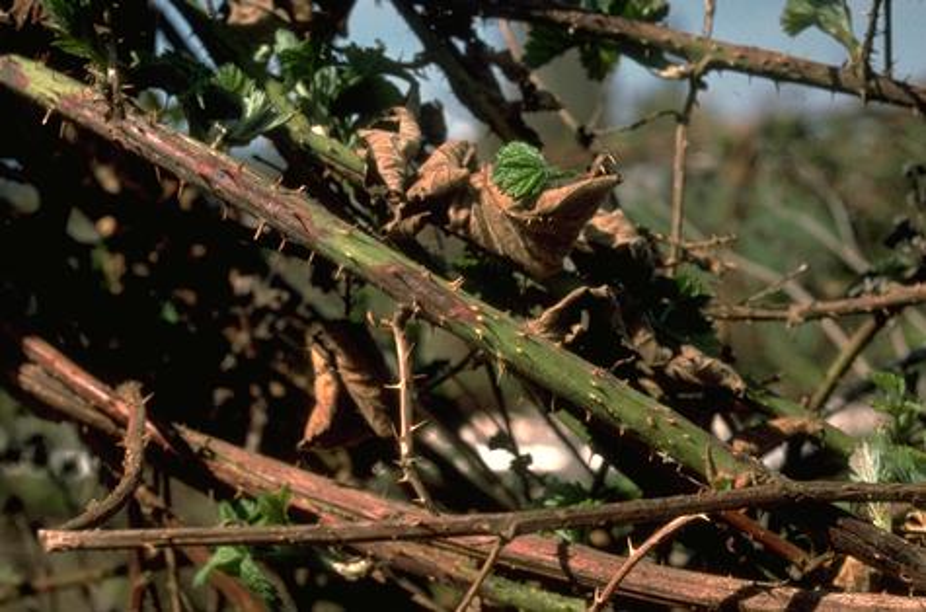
Q: Tell me how wide the withered leaf at pixel [535, 221] is. Give it in m.
A: About 0.045 m.
Q: The small green leaflet at pixel [248, 104] width in m?
A: About 0.022 m.
Q: depth from camera for the small green leaflet at pixel [248, 104]
Give it in m.
A: About 0.787 m.
Q: The thin branch at pixel [408, 408] width in m?
A: About 0.005 m.
Q: How long is the thin branch at pixel [408, 408] in actual size in m?
A: About 0.072 m.
